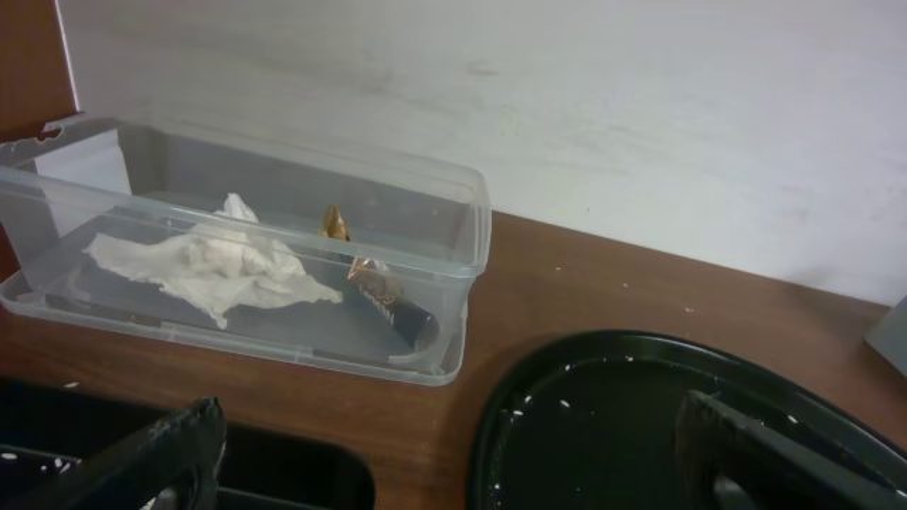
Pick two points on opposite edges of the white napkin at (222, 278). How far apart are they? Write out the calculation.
Actual size ~ 15.4 cm
Edges: (89, 248), (318, 300)
Apparent size = sqrt((318 - 89)**2 + (300 - 248)**2) = 235 px
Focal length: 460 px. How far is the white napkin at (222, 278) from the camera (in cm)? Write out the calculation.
Distance = focal length * actual size / apparent size = 460 * 15.4 / 235 = 30.1 cm
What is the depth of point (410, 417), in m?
0.306
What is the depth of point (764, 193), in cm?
58.7
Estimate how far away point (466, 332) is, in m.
0.396
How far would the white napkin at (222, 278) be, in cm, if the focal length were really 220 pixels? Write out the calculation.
Distance = focal length * actual size / apparent size = 220 * 15.4 / 235 = 14.4 cm
